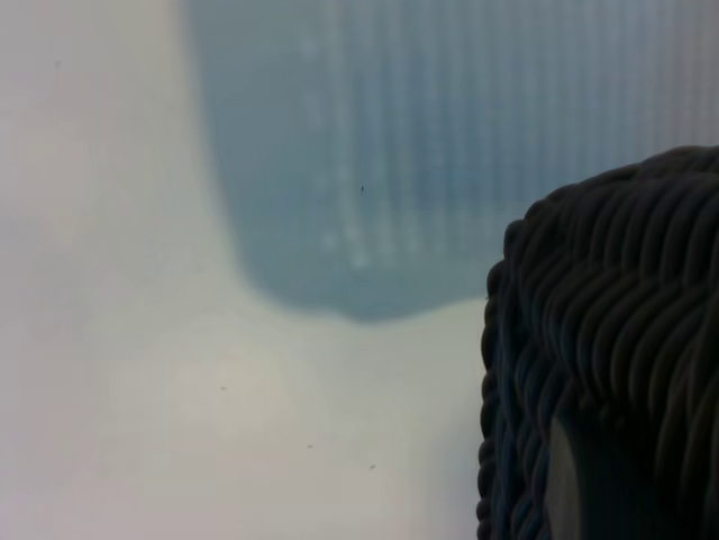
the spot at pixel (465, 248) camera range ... 19 cm
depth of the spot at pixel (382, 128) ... 17 cm
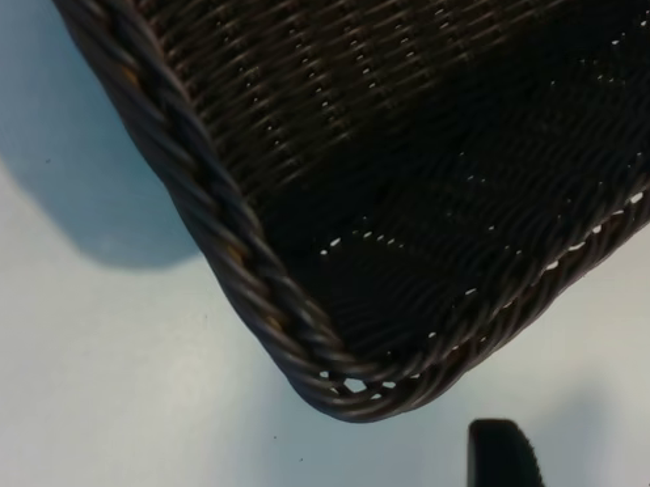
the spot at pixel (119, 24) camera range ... 10 cm
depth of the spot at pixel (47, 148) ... 15 cm
